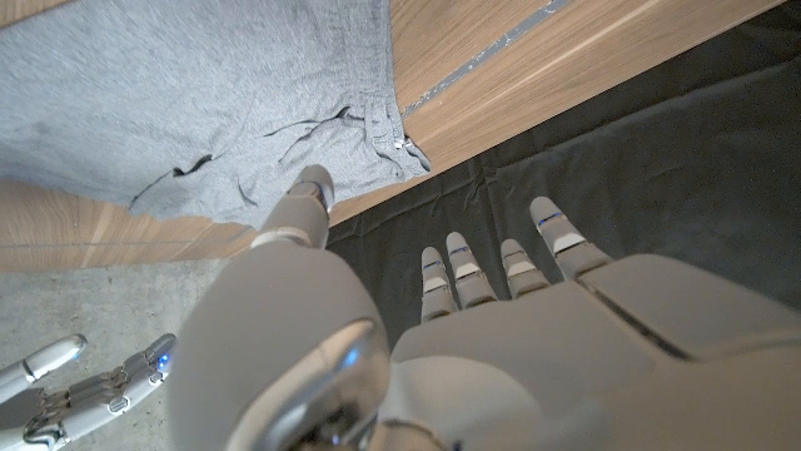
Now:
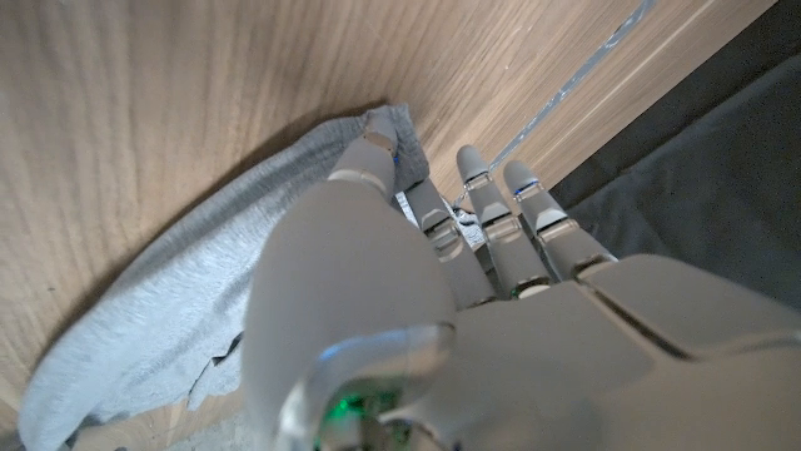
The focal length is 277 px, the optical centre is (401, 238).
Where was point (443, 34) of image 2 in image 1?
out of view
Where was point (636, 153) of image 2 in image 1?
[561, 137]
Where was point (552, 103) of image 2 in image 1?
[498, 45]
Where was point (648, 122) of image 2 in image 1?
[578, 114]
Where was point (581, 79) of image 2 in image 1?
[523, 33]
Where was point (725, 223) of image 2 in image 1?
[593, 207]
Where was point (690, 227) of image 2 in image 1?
[573, 204]
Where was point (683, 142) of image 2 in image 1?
[593, 138]
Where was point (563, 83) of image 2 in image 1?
[508, 28]
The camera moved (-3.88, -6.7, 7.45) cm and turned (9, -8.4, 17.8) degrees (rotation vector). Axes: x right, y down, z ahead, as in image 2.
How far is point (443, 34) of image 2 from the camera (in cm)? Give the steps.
Same point in image 1: out of view, so can't triangulate
Depth by eye ≈ 13.5 cm
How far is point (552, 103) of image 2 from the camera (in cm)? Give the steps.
Same point in image 1: (498, 45)
Lens distortion: small, but non-square pixels can throw off triangulation
Depth by eye ≈ 24.3 cm
